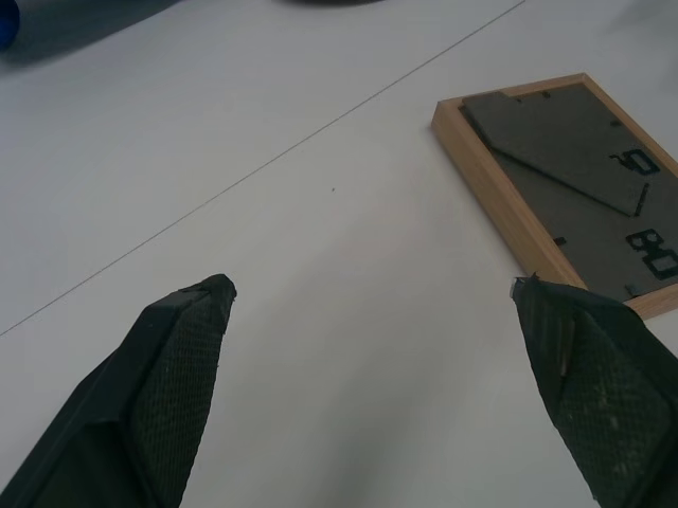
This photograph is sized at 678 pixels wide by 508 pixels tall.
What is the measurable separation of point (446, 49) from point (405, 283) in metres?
0.217

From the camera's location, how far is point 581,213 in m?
0.217

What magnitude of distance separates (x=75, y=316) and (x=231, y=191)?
10.8cm

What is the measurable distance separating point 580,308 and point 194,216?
0.216 meters

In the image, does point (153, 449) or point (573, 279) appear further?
point (573, 279)

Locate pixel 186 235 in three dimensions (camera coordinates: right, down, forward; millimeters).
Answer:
(-87, -12, 238)

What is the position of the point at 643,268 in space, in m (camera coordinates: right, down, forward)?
(0.149, 0.006, 0.201)

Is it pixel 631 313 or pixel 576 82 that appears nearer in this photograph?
pixel 631 313

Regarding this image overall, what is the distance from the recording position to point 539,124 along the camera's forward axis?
250mm

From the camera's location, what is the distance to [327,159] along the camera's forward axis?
0.884ft

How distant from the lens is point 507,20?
352 mm

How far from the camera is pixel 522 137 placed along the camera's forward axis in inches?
9.55

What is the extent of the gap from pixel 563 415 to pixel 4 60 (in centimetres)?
44.0

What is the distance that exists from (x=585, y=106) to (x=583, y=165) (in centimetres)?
5.5

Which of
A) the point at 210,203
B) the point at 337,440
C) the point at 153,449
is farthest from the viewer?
the point at 210,203

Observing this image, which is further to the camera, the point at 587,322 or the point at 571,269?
the point at 571,269

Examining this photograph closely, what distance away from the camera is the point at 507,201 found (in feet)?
0.719

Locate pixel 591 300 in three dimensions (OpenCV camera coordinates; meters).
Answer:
(0.046, 0.008, 0.076)

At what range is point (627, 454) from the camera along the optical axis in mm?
62

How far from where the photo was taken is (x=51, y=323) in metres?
0.210

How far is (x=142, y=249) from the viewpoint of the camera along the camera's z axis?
23.3 cm

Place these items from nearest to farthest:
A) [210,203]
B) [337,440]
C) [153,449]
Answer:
[153,449]
[337,440]
[210,203]
